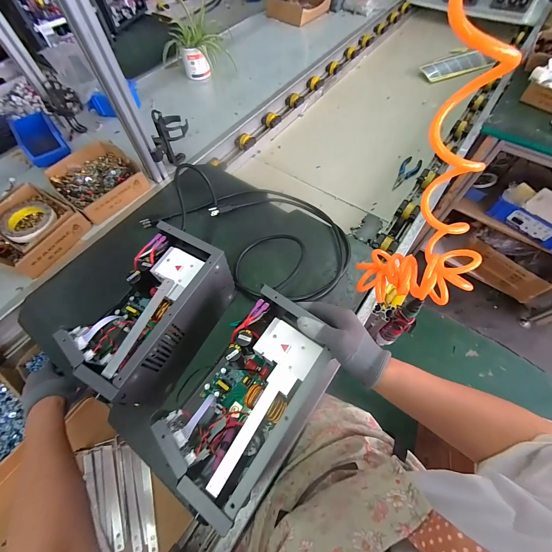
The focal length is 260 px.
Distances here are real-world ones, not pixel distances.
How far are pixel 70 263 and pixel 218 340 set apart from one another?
1.289ft

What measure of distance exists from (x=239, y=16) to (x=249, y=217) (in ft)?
5.269

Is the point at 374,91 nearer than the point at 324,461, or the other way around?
the point at 324,461

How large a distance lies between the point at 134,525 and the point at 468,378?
1.334 meters

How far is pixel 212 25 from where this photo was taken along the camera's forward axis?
988 mm

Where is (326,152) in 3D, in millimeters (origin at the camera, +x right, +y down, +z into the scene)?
(171, -421, 901)

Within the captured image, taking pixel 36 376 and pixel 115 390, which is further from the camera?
pixel 36 376

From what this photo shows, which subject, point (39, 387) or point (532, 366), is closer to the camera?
point (39, 387)

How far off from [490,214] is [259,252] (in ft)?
3.406

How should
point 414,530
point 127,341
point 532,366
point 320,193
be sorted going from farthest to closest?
1. point 532,366
2. point 320,193
3. point 127,341
4. point 414,530

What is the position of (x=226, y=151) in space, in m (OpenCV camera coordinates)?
(-0.160, -0.393, 0.830)

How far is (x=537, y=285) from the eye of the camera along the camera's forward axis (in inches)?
43.48

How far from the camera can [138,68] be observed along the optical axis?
135.2 centimetres

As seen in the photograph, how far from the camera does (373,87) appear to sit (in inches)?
42.75

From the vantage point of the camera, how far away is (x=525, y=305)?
4.267ft

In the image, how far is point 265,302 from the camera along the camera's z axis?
1.290 feet

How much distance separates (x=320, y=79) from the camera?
3.403 ft

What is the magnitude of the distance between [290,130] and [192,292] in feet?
2.644

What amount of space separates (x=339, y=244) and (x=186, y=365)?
41.3 centimetres

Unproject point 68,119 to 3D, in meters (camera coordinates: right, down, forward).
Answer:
(-0.665, -0.502, 0.831)

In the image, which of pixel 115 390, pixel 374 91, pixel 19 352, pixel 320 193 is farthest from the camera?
pixel 374 91

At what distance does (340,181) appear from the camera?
2.707 ft

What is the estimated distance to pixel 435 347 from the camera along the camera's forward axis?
123.9 cm
